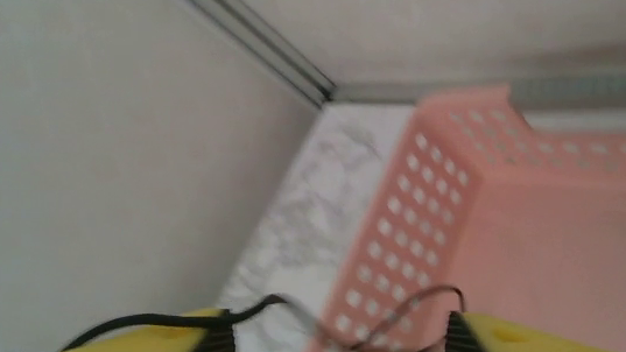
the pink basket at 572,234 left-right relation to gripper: Right
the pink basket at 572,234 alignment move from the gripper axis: Right: 13.3 cm / down: 8.2 cm
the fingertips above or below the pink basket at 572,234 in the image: Below
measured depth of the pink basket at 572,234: 26.2 cm
